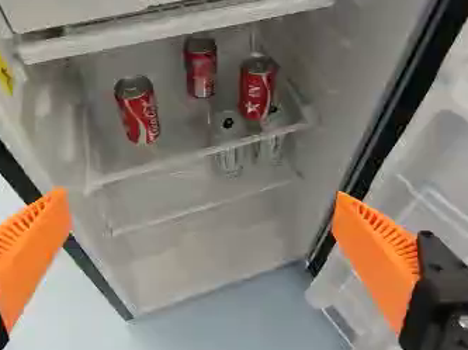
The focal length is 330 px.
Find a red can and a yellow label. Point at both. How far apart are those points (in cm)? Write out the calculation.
Red can: pixel (134, 92), depth ~ 48.9 cm
Yellow label: pixel (6, 78), depth ~ 29.6 cm
Gap across the image ~ 7.2 cm
Depth gap = 48.9 - 29.6 = 19.3 cm
Total distance = sqrt(gap across the image**2 + depth gap**2) = sqrt(7.2**2 + 19.3**2) = 20.6 cm
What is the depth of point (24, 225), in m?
0.14
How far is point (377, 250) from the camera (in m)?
0.14
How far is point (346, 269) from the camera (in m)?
0.54
